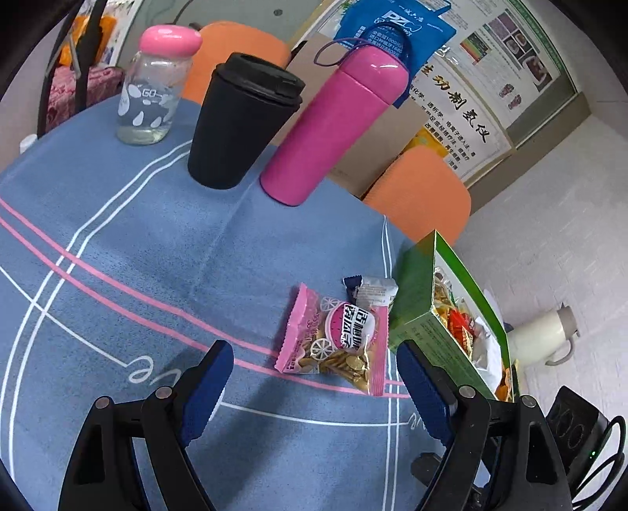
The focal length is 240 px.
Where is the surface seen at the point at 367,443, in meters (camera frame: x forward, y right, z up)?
(0.170, 0.045, -0.144)

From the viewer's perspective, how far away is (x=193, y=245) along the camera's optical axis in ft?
0.57

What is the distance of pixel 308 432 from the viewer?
15.0cm

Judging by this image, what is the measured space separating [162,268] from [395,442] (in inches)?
9.89

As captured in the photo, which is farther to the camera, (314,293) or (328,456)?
(314,293)

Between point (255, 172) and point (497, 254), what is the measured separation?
98.9cm

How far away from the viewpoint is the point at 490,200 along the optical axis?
91.0cm

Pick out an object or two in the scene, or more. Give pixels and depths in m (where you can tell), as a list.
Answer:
- white kettle (542, 338)
- pink-capped glass bottle (155, 85)
- black cup (240, 122): 0.158 m
- pink flask (334, 122): 0.187 m
- green snack box (416, 311): 0.219 m

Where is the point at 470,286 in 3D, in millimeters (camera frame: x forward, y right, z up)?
(368, 274, -18)

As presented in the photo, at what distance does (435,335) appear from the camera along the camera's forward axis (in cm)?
20.8

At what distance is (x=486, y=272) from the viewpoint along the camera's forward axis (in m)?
0.83

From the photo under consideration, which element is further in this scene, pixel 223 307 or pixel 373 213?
pixel 373 213

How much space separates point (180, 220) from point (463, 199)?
31.22 inches

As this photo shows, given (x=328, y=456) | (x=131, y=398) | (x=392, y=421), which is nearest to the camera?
(x=131, y=398)

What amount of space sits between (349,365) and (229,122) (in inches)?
8.16

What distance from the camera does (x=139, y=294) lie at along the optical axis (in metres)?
0.13

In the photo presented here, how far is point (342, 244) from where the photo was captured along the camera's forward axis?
0.29 m

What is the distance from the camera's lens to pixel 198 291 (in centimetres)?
15.6
